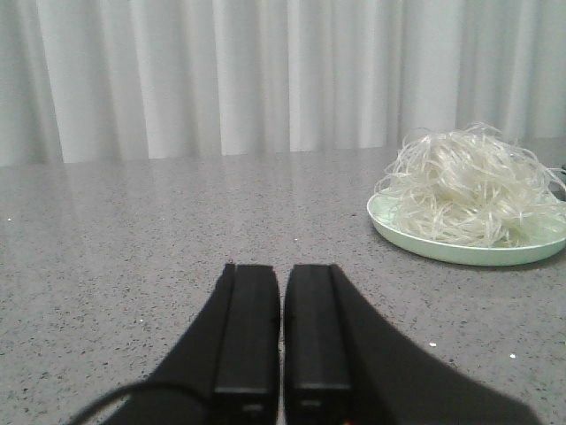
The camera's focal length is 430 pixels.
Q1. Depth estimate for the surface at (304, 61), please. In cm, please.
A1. It's about 75.3 centimeters away.

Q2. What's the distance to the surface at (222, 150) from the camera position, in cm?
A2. Somewhere near 80.3 centimeters.

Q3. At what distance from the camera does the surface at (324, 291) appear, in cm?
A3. Maybe 10.3 centimeters.

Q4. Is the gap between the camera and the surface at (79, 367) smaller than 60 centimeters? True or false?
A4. true

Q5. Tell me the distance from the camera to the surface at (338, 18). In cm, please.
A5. 74.5 centimeters from the camera.

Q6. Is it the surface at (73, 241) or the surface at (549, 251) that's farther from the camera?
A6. It's the surface at (73, 241).

